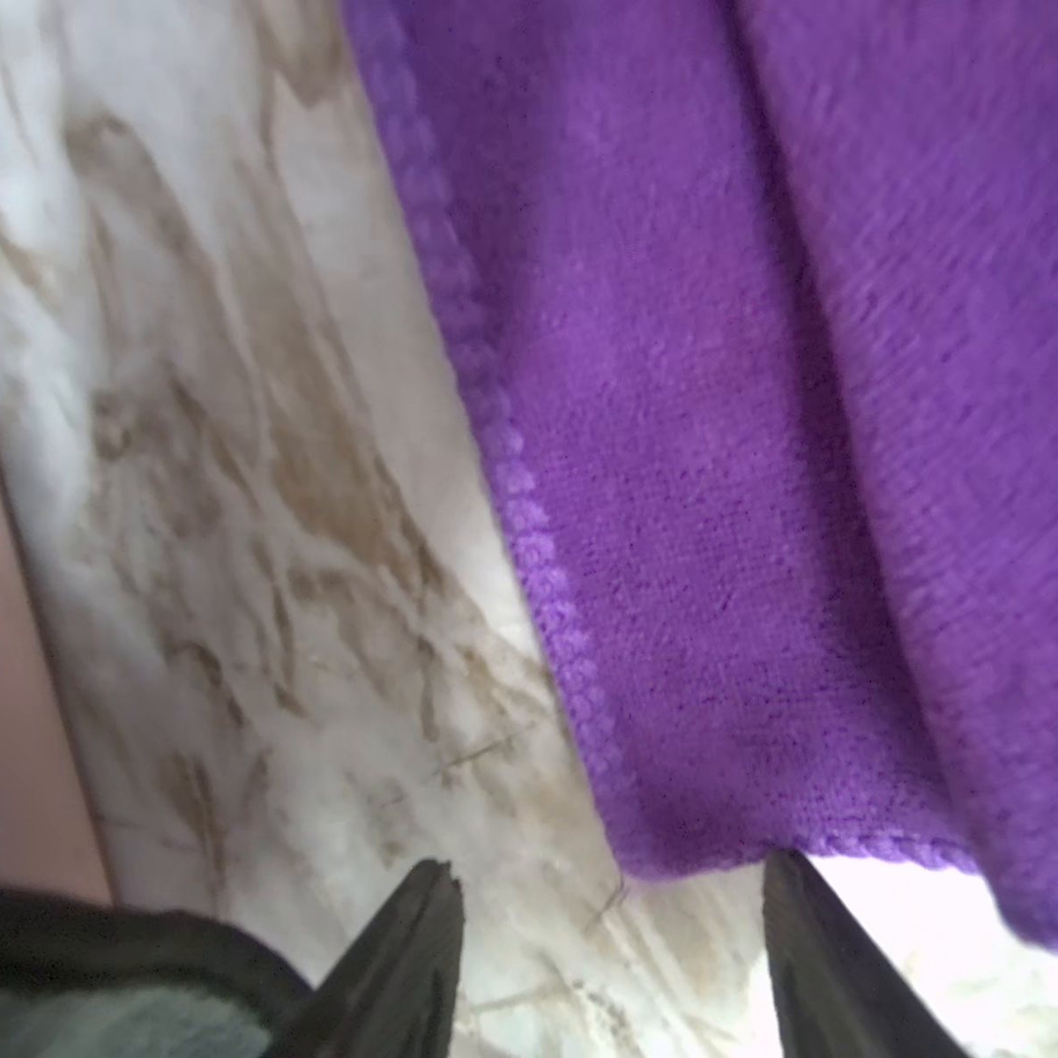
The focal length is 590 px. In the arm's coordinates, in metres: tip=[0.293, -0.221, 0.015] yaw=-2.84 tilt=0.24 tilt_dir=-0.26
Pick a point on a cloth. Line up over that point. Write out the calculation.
Cloth: at (875, 663)
Going straight down, the gripper lands at: (618, 873)
Error right in the image ≈ 0.035 m
Error up in the image ≈ 0.038 m
Image right, in the arm's axes = (cos(yaw), sin(yaw)) = (cos(-2.84), sin(-2.84)) = (-0.955, -0.297)
Image up, in the arm's axes = (-sin(yaw), cos(yaw)) = (0.297, -0.955)
Move = error right × image right + error up × image up = 0.035 × (-0.955, -0.297) + 0.038 × (0.297, -0.955) = (-0.022, -0.047) m
New position = tip + move = (0.293, -0.221) + (-0.022, -0.047) = (0.271, -0.268) m
Distance to move = √((-0.022)² + (-0.047)²) = 0.052 m
Lined up already (within 0.02 m)? 0.052 ≥ 0.02, so no
